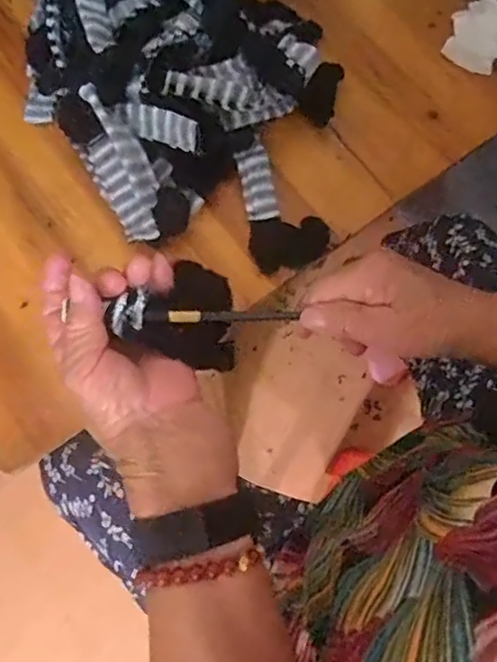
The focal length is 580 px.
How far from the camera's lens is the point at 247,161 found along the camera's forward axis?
2.047 ft

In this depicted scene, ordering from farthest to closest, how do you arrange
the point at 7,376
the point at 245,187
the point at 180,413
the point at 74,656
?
the point at 74,656 > the point at 245,187 > the point at 7,376 > the point at 180,413

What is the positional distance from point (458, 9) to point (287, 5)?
212 mm

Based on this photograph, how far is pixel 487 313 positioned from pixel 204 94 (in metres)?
0.383

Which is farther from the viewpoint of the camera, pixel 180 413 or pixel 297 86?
pixel 297 86

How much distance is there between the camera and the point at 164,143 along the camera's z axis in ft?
1.916

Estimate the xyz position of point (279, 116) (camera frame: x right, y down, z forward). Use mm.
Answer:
(34, -236, 626)

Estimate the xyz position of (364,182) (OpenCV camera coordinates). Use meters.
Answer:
(0.128, -0.165, 0.634)

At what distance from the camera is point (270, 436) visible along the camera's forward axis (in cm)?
102.8

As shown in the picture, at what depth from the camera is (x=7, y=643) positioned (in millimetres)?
928

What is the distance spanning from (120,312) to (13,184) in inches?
14.46

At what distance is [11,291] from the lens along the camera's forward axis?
0.579 meters

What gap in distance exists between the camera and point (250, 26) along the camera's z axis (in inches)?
23.88

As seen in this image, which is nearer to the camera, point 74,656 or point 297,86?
point 297,86

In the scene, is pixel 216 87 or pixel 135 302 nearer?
pixel 135 302

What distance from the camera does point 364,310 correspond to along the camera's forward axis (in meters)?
0.358

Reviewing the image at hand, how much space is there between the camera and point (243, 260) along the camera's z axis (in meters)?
0.606

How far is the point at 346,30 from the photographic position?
2.225ft

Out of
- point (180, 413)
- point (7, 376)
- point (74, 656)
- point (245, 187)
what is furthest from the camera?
point (74, 656)

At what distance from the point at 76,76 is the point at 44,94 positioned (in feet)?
0.205

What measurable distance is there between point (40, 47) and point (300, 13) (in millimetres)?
310

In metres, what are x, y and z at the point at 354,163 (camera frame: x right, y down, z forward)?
(0.118, -0.187, 0.636)

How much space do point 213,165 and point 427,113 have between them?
26.0 cm
